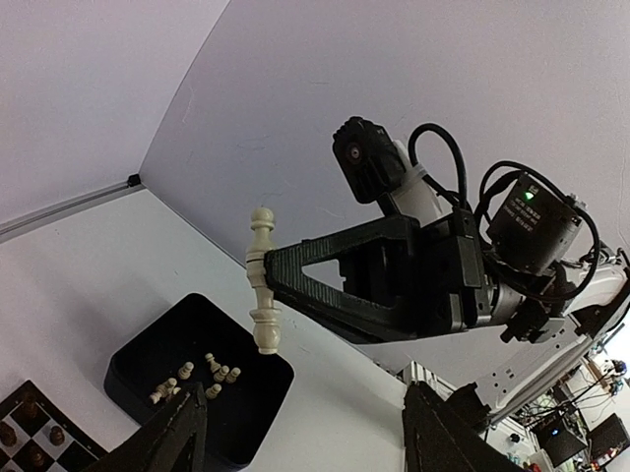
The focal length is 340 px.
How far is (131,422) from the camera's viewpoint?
293 mm

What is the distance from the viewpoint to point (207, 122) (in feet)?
2.04

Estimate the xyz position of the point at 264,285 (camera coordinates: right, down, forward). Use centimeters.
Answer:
(-1.9, 2.5, 15.0)

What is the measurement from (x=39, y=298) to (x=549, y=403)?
3569 millimetres

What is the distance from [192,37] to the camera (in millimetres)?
533

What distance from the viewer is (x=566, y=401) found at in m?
1.99

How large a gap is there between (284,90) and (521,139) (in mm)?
436

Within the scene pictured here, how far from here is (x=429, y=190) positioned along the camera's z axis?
0.681 feet

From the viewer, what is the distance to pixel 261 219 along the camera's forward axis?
0.530 ft

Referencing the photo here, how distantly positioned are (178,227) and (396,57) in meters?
0.51

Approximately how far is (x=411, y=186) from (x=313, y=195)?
16.43 inches

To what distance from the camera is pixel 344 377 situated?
1.861ft

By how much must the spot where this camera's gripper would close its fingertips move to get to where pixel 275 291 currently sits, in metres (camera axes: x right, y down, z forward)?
(-0.014, -0.025, 0.057)

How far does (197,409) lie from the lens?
86 mm

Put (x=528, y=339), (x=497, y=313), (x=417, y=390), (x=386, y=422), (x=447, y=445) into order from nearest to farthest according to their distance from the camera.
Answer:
(x=447, y=445) < (x=417, y=390) < (x=497, y=313) < (x=528, y=339) < (x=386, y=422)

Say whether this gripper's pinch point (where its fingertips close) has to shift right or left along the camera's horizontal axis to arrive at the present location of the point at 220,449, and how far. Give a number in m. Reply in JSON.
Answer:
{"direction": "left", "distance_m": 0.100}

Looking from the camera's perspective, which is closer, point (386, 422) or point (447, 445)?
point (447, 445)

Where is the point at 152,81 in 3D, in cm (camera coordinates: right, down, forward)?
(-27.9, -27.1, 52.3)

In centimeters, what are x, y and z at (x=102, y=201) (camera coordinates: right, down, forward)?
(-38.8, -5.6, 56.0)

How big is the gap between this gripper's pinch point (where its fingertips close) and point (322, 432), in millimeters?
426

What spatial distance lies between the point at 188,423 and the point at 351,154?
18.6 centimetres

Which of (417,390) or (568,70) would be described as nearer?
(417,390)

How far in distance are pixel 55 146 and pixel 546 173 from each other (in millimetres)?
829

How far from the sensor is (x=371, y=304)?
0.501ft

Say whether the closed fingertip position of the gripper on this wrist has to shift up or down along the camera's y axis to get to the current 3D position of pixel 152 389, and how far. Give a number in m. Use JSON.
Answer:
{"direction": "down", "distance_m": 0.139}

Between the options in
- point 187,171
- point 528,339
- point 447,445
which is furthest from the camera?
point 187,171

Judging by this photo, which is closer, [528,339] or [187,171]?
[528,339]
